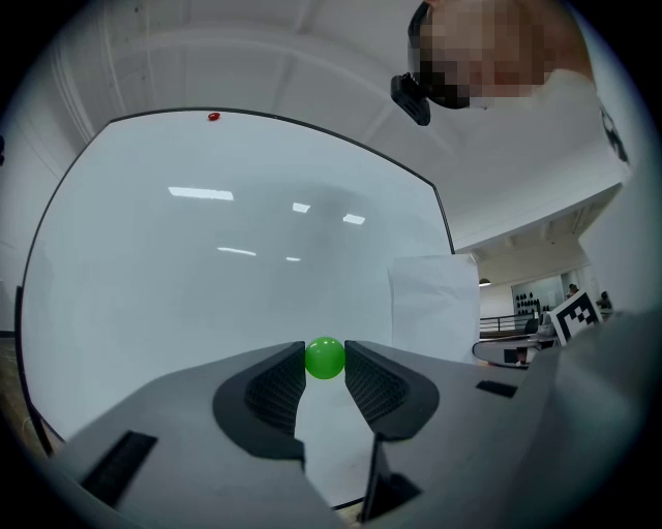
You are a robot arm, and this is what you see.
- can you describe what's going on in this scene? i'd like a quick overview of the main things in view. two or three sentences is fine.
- a gripper's two dark jaws are in front of a big, mostly blank whiteboard, with a small round green thing showing between their tips. a person wearing something dark on their head, with their face blurred out, leans in at the upper right. behind them is a bright white room with a black and white square marker and some furniture off to the right.
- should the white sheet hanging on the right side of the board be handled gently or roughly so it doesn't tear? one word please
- gently
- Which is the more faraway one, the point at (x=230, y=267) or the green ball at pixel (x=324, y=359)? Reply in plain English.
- Farther: the point at (x=230, y=267)
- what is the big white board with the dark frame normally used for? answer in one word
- writing
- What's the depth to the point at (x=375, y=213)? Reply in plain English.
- Depth: 30.5cm.
